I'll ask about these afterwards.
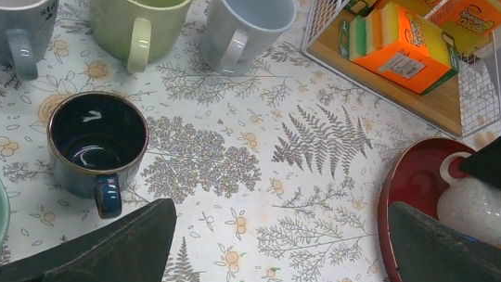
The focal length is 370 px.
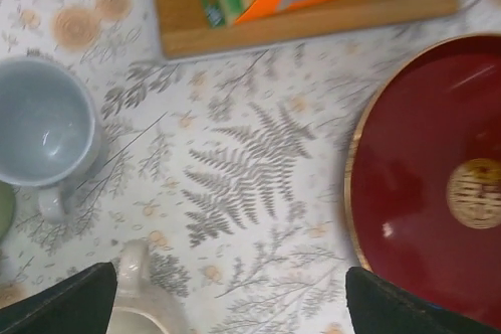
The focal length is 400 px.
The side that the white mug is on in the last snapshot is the left.
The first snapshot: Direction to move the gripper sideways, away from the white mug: left.
